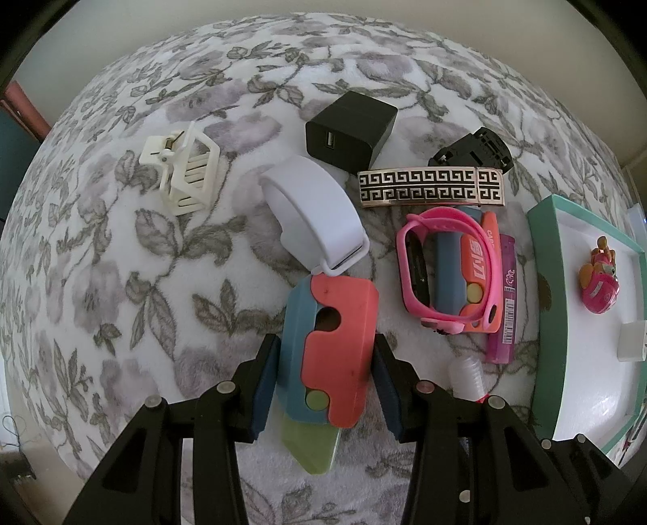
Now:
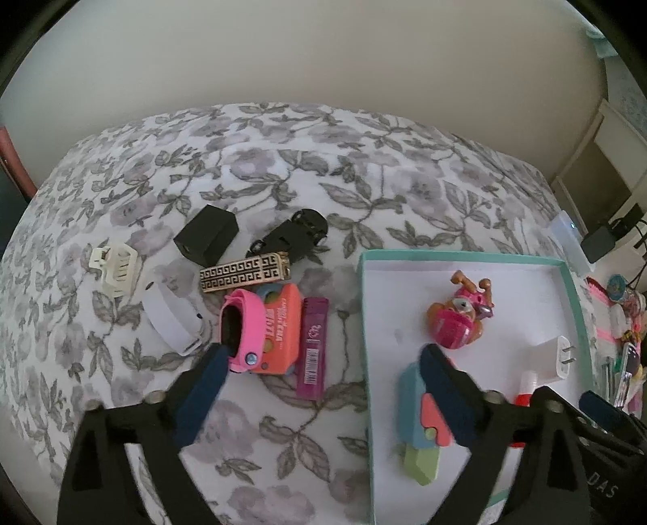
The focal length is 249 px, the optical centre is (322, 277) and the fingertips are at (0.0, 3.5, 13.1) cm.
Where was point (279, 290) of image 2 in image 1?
[479, 217]
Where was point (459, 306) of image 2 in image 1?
[609, 272]
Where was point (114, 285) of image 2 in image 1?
[185, 191]
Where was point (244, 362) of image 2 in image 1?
[488, 319]
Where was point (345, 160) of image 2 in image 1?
[488, 90]
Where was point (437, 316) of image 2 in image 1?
[593, 277]
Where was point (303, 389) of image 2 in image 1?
[500, 351]
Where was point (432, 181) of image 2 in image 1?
[560, 138]
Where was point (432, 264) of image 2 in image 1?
[579, 223]
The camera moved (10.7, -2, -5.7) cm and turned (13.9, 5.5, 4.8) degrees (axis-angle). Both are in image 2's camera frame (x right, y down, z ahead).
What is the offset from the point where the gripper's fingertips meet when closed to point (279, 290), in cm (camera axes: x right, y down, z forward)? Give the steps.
Match in image 1: (479, 217)
Lens distortion: too large to triangulate
Depth: about 18.5 cm
Right of the camera = (x - centre x) * depth / focal length = (279 - 322) * 18.5 / 249 = -3.2 cm
Down from the camera = (y - centre y) * depth / focal length = (290 - 277) * 18.5 / 249 = 1.0 cm
Offset = (right, down, depth) - fingertips = (-3.2, 1.0, 18.5) - (0.0, 3.5, 13.1) = (-3.2, -2.5, 5.4) cm
Between the fingers? no
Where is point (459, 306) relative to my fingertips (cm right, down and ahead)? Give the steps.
Match in image 1: (609, 272)
Lens distortion: too large to triangulate
Depth: about 16.7 cm
Right of the camera: about 10.4 cm
Down from the camera: about 2.2 cm
Offset = (right, down, depth) - fingertips = (10.4, 2.2, 16.7) - (0.0, 3.5, 13.1) = (10.4, -1.3, 3.6) cm
Between the fingers? no
